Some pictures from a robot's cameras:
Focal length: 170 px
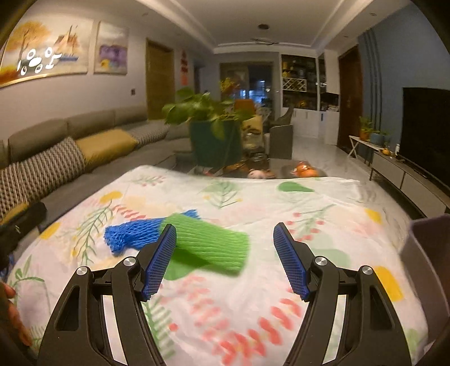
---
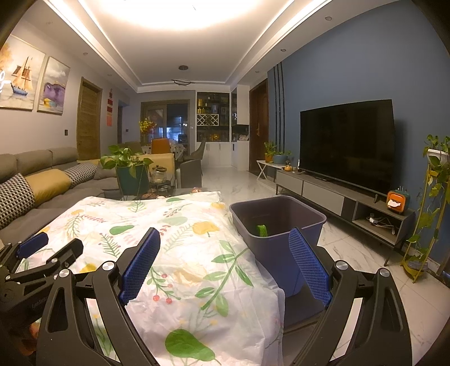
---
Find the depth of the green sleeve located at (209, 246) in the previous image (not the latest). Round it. 8 inches
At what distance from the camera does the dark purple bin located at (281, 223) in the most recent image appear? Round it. 24 inches
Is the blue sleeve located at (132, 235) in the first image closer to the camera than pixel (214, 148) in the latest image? yes
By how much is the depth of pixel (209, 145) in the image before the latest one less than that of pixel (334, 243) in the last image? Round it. 26 inches
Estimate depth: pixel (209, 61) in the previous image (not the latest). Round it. 161 inches
